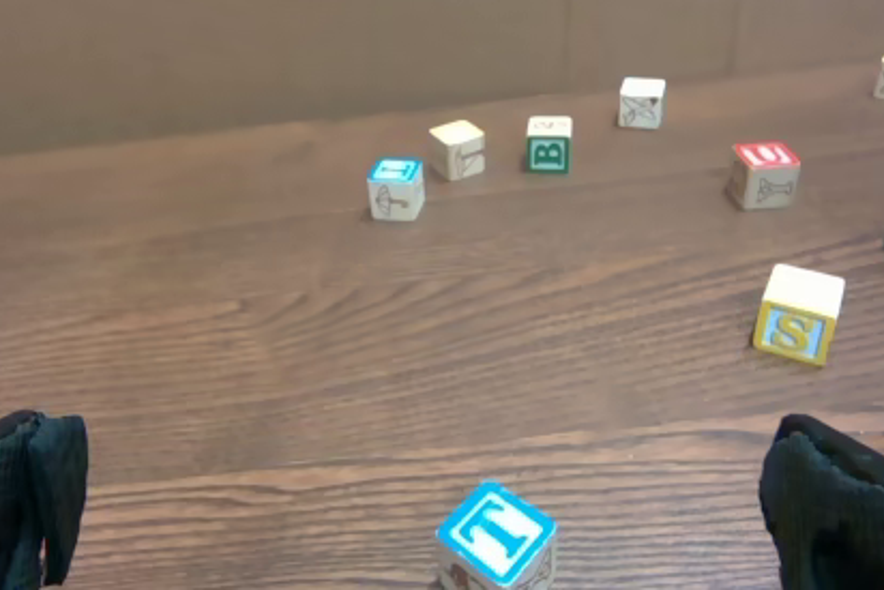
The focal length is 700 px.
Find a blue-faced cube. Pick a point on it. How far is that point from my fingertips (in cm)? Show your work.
Where the fingertips would meet: at (388, 452), depth ≈ 9.5 cm
Blue-faced cube: at (494, 537), depth ≈ 22.8 cm
Forward = object depth - fingertip depth = 22.8 - 9.5 = 13.3 cm
Right of the fingertips ≈ 3.4 cm
Down from the fingertips ≈ 7.5 cm
Straight-line distance = sqrt(forward^2 + right^2 + down^2) = sqrt(13.3^2 + 3.4^2 + 7.5^2) = 15.6 cm
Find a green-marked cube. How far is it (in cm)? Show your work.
Pixel: (548, 127)
Edge pixels: (549, 116), (549, 172)
Apparent size = 172 - 116 = 56 px
Physical size ≈ 4.0 cm
Depth = focal length * physical size / apparent size = 700 * 4.0 / 56 = 50.0 cm
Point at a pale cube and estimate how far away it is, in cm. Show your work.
Pixel: (762, 183)
Edge pixels: (762, 142), (762, 209)
Apparent size = 209 - 142 = 67 px
Physical size ≈ 4.1 cm
Depth = focal length * physical size / apparent size = 700 * 4.1 / 67 = 42.8 cm
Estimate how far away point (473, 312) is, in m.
0.376
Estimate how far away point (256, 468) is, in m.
0.300
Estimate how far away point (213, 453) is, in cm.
31.0
